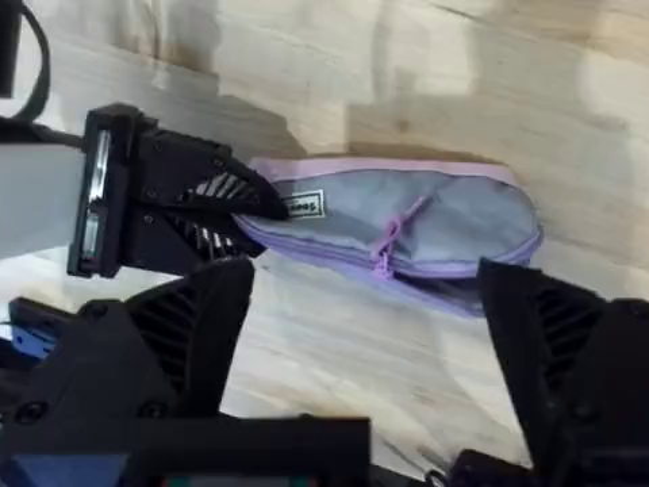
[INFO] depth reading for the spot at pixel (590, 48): 309mm
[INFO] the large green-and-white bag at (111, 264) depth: Not in frame
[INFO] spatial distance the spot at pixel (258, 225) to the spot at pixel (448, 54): 175mm
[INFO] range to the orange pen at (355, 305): Orange pen not visible
